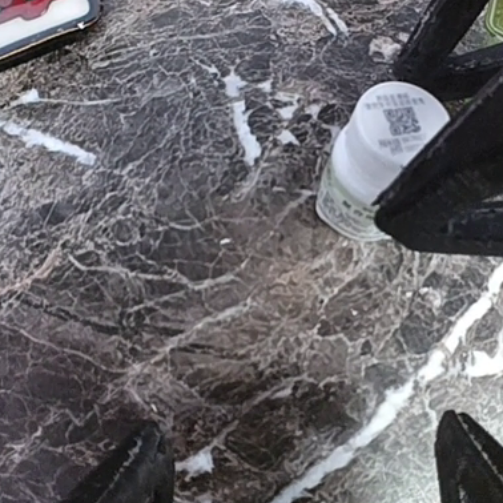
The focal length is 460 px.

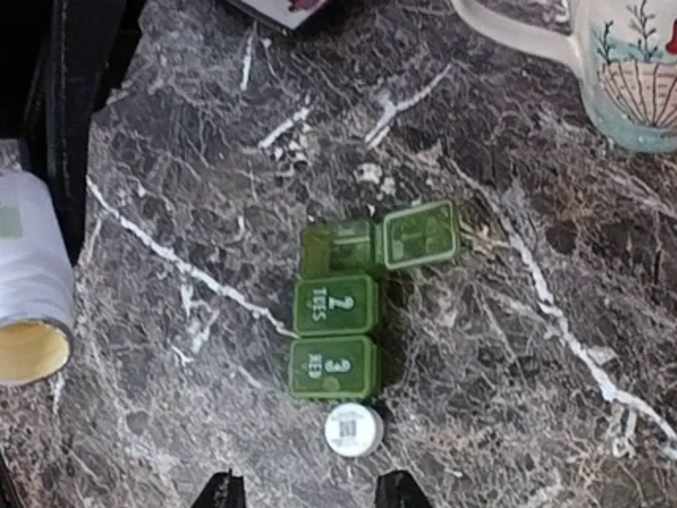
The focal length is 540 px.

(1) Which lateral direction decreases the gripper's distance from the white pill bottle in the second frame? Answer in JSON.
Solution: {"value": "left"}
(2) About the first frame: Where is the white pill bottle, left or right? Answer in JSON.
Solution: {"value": "right"}
